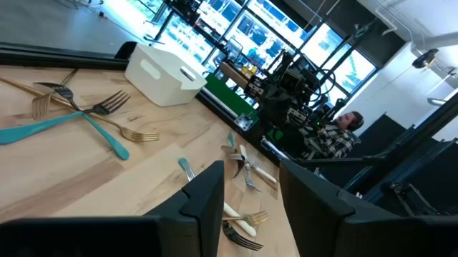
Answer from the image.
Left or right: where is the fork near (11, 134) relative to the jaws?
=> Left
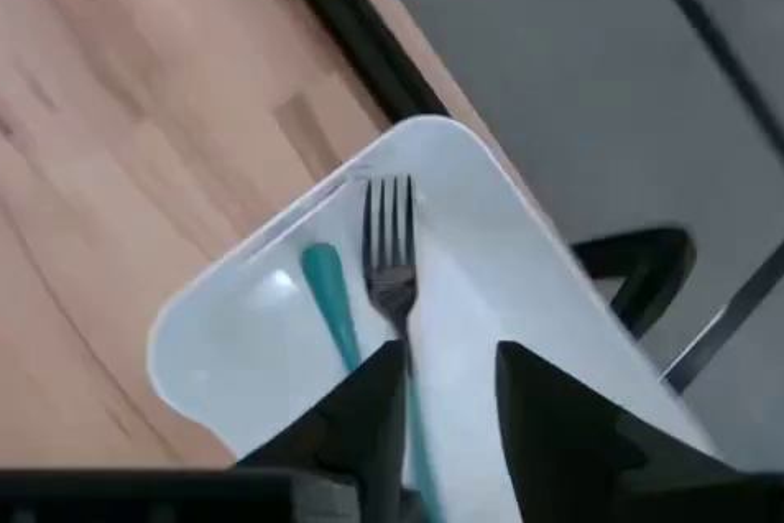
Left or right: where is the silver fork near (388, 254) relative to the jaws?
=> Left
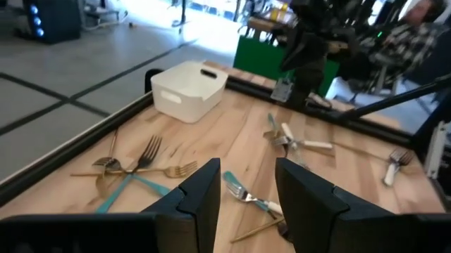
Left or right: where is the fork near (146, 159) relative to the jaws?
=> Left
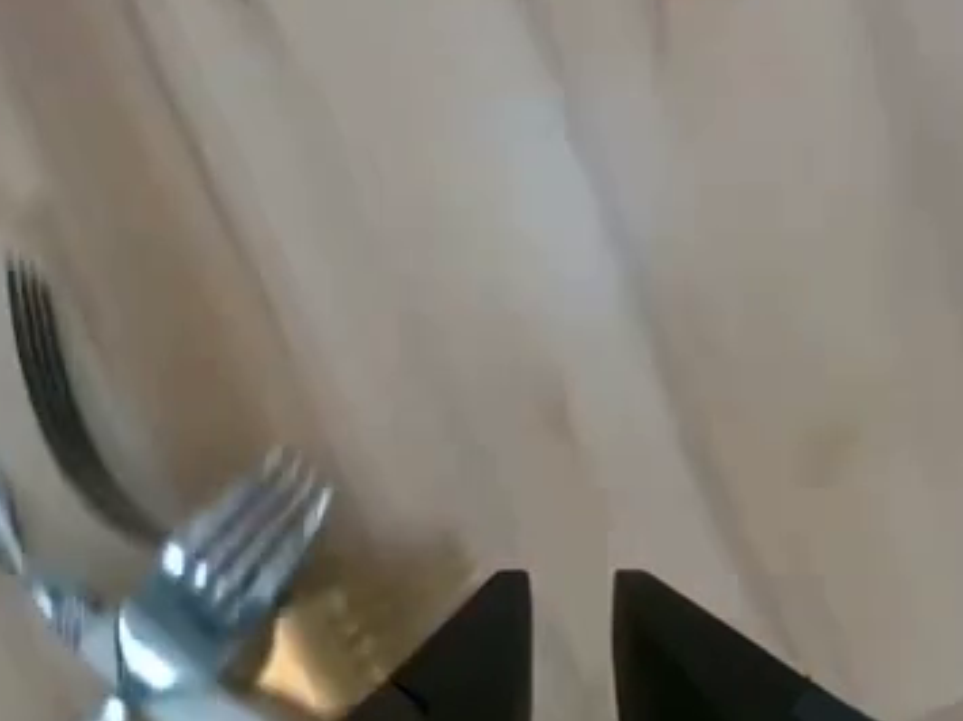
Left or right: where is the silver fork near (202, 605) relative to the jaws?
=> Left
